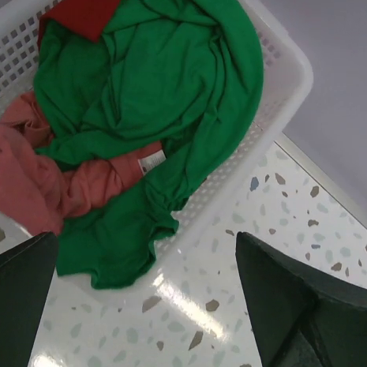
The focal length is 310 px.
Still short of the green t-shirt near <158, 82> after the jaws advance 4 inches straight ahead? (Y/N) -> Y.
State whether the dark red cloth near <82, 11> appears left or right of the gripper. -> Left.
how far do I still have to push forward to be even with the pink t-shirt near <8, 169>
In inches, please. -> About 3.0 inches.
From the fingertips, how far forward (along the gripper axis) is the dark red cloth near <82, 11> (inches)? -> About 9.3 inches.
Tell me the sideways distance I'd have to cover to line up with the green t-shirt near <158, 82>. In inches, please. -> 0.2 inches to the right.
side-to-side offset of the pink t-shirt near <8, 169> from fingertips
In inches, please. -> 4.0 inches to the left.
